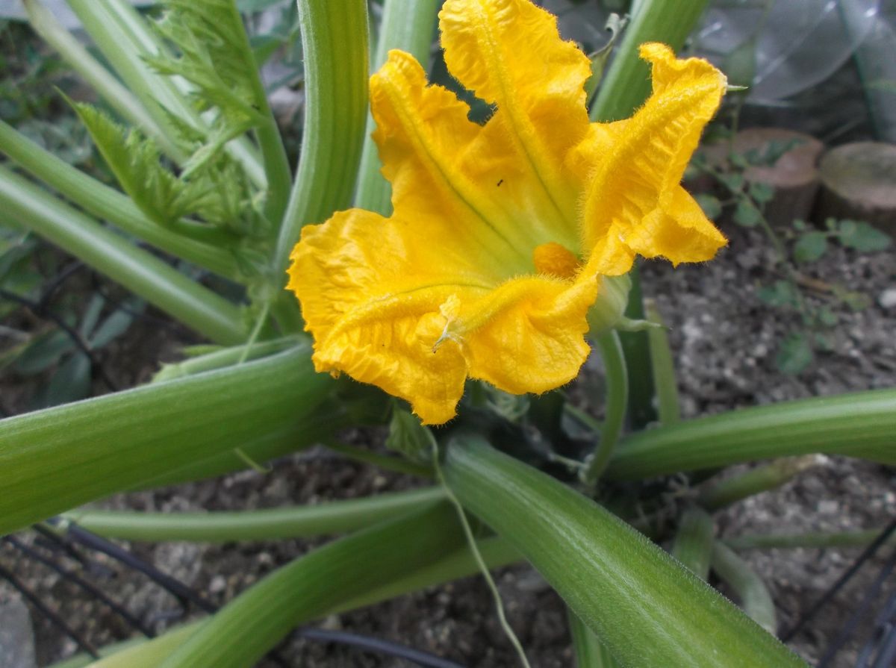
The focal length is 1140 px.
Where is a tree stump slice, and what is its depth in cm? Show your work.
Pixel: (775, 175)
Opposite edges: (700, 151), (818, 184)
Span in pixels = sqrt((818 - 700)^2 + (184 - 151)^2) = 123 px
Physical span ≈ 7.1 cm
Depth = focal length * physical span / span in pixels = 1140 * 7.1 / 123 = 65.8 cm
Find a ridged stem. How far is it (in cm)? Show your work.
Pixel: (255, 519)
Opposite edges: (67, 519), (443, 495)
Span in pixels = sqrt((443 - 67)^2 + (519 - 495)^2) = 377 px
Physical span ≈ 16.1 cm
Depth = focal length * physical span / span in pixels = 1140 * 16.1 / 377 = 48.7 cm
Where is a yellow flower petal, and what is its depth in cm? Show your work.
Pixel: (651, 171)
Opposite edges: (623, 272), (680, 60)
Span in pixels = sqrt((680 - 623)^2 + (272 - 60)^2) = 220 px
Physical span ≈ 6.1 cm
Depth = focal length * physical span / span in pixels = 1140 * 6.1 / 220 = 31.6 cm
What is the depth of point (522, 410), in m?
0.47
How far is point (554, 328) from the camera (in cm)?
32.1
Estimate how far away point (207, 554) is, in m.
0.55
